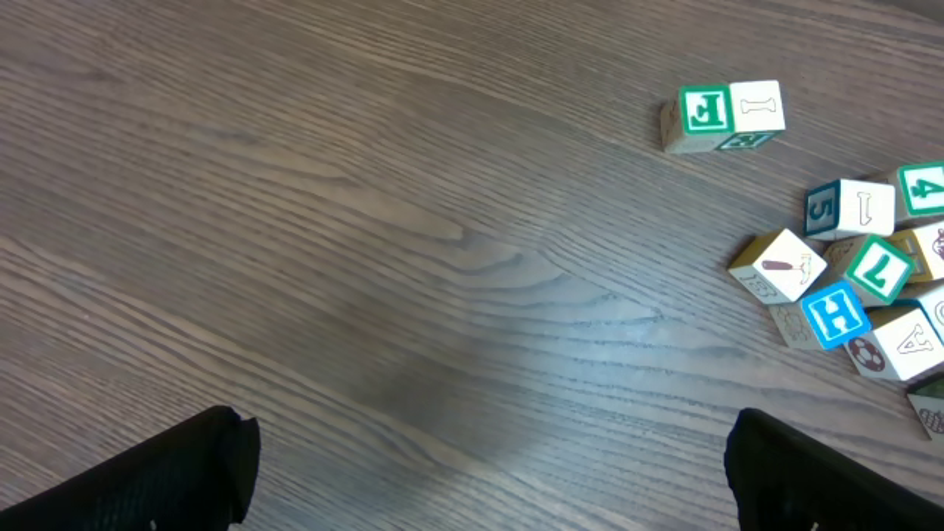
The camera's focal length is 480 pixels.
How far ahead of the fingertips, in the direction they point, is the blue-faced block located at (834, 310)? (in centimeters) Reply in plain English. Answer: The forward offset of the blue-faced block located at (834, 310) from the gripper's fingertips along the approach axis is 15.4 cm.
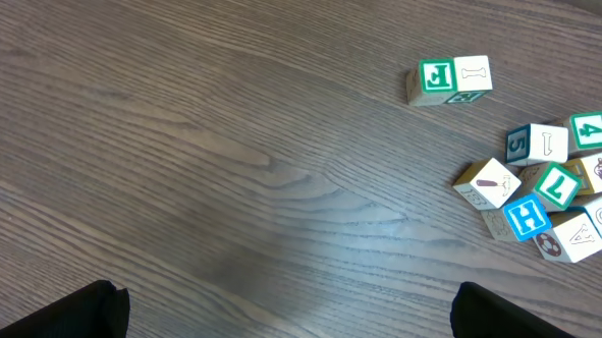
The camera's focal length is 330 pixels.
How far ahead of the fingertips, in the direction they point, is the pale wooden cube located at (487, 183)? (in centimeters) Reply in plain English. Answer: The forward offset of the pale wooden cube located at (487, 183) from the gripper's fingertips along the approach axis is 16.8 cm.
